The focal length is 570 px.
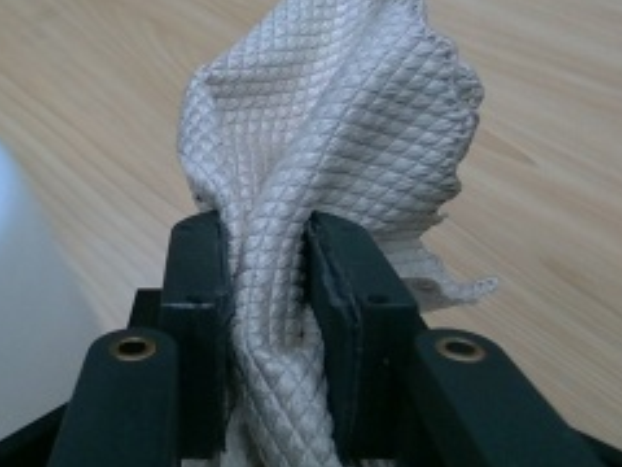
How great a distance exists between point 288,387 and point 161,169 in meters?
0.249

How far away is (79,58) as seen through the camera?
366mm

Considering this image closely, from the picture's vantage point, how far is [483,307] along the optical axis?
0.871 ft

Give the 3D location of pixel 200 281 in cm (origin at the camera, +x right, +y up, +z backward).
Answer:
(-1.4, -0.6, -7.0)

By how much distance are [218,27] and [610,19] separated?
0.257 metres

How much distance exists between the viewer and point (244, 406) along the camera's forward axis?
8.0 centimetres

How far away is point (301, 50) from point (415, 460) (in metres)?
0.070

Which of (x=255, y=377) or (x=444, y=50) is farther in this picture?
(x=444, y=50)

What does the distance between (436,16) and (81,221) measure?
0.900ft

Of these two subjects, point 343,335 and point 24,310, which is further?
point 24,310

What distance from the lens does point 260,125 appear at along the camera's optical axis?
99mm

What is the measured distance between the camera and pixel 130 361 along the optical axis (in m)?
0.060

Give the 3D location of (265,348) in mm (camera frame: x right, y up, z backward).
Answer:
(-7, -16, -80)

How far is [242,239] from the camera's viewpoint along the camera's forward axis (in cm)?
8.6

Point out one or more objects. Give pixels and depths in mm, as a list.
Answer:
- cloth [335,107]: 95 mm

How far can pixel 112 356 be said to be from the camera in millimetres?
61

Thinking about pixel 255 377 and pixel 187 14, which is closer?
pixel 255 377

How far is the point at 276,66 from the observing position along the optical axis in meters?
0.102
